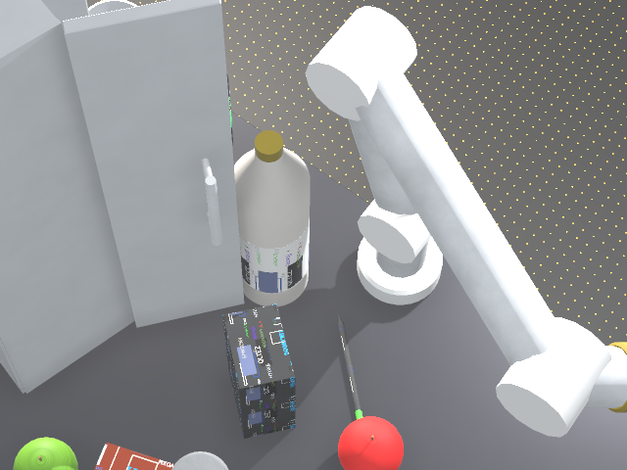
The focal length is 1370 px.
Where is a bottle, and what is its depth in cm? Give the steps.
Pixel: (272, 221)
Edges: (238, 221), (309, 215)
Apparent size = √((309 − 238)² + (221 − 215)²) = 71 px
Physical size ≈ 8.0 cm
Distance = focal length × physical size / apparent size = 1370 × 8.0 / 71 = 154.4 cm
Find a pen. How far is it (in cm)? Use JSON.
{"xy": [349, 368], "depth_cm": 164.0}
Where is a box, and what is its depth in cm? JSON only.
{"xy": [260, 370], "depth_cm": 147.8}
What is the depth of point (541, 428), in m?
1.338
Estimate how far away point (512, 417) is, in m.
1.621
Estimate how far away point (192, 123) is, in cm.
130.9
